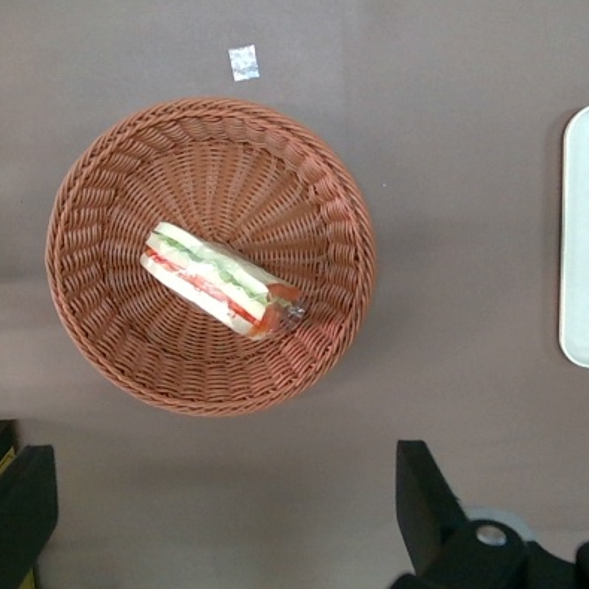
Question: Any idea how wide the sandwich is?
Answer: 5.3 cm.

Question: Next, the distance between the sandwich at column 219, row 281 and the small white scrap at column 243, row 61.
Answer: 21.2 cm.

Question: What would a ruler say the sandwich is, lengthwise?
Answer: 16.6 cm.

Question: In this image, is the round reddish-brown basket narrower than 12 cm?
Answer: No.

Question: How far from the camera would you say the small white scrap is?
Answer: 54.3 cm.

